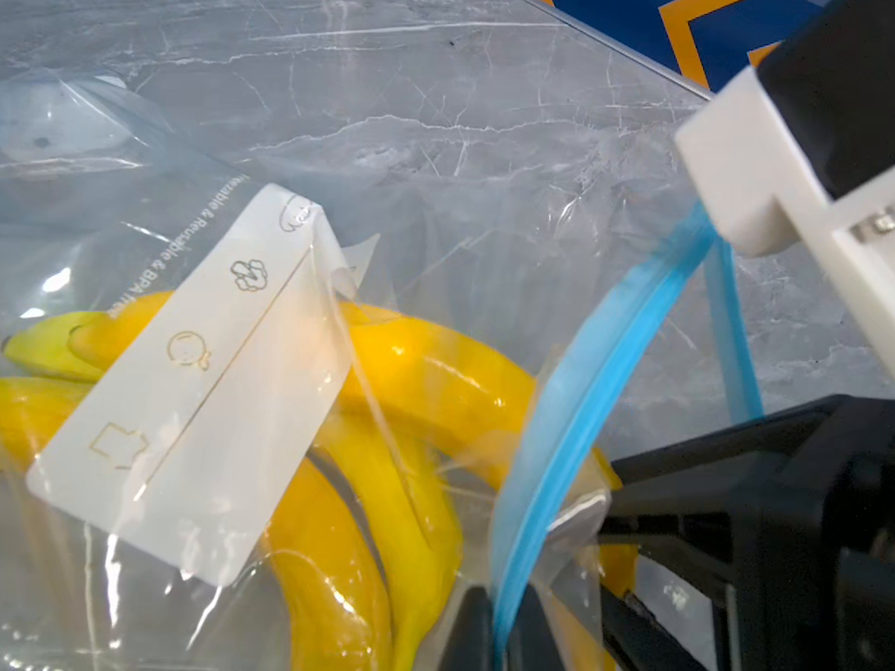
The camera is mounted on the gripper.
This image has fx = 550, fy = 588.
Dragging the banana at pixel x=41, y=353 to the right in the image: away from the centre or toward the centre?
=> toward the centre
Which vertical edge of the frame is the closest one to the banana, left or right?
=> left
